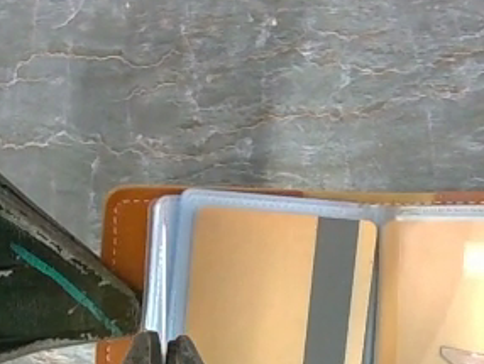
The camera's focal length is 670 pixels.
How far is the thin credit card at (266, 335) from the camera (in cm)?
19.2
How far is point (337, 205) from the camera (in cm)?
18.8
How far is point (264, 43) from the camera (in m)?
0.221
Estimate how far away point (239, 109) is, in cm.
22.5
